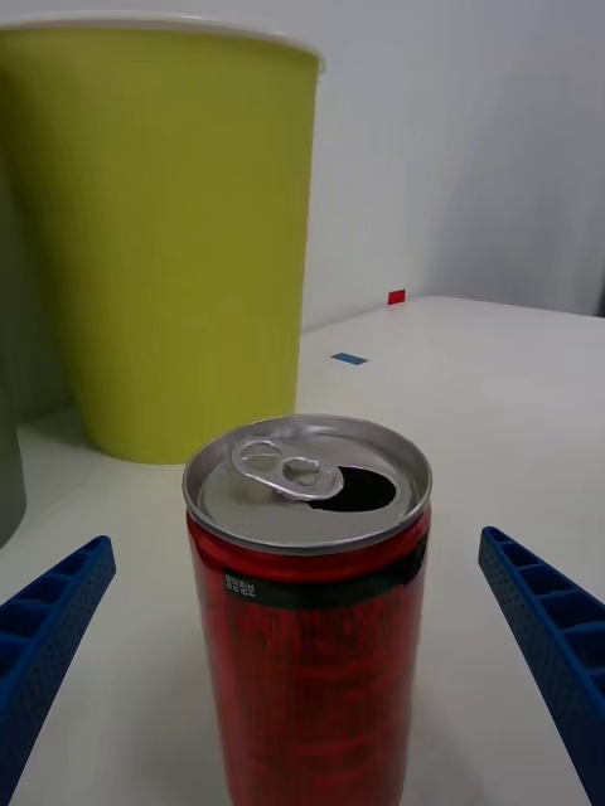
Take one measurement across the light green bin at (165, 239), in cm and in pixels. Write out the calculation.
Actual size ~ 23.2 cm
Opposite edges: (129, 460), (162, 28)
Size in pixels = sqrt((162 - 129)**2 + (460 - 28)**2) = 433 px
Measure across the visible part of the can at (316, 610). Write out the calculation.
Actual size ~ 4.7 cm
Opposite edges: (201, 610), (420, 610)
Size in pixels = 420 - 201 = 219 px
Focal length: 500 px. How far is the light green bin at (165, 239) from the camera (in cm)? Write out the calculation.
Depth = focal length * actual size / size in pixels = 500 * 23.2 / 433 = 26.8 cm
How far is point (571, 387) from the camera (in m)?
0.416
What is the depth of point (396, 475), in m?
0.106
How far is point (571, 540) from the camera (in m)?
0.238
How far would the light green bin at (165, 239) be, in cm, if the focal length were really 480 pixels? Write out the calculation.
Depth = focal length * actual size / size in pixels = 480 * 23.2 / 433 = 25.7 cm
